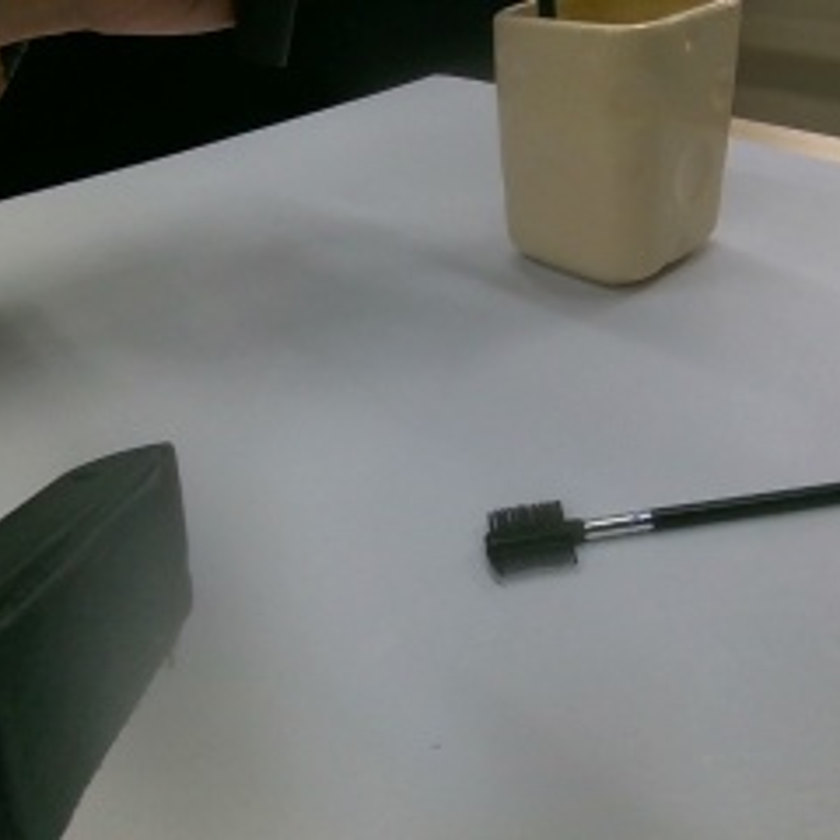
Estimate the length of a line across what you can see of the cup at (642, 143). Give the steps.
Physical span ≈ 9.7 cm
Endpoints: (502, 143), (726, 143)
Span in pixels = 726 - 502 = 224 px
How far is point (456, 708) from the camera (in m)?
0.19
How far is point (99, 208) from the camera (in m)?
0.49
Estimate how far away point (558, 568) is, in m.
0.22
